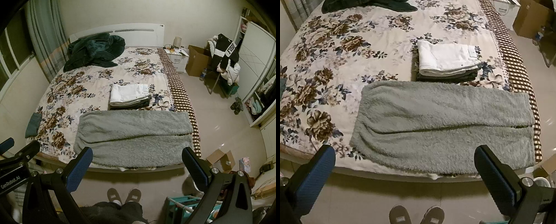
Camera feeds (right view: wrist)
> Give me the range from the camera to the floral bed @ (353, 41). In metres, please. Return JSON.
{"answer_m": 1.247}
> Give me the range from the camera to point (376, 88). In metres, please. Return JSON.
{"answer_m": 1.045}
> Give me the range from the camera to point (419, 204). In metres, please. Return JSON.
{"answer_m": 1.373}
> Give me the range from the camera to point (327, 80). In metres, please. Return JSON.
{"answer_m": 1.070}
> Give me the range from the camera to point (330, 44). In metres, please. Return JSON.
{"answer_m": 1.229}
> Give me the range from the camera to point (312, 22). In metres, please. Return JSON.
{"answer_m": 1.390}
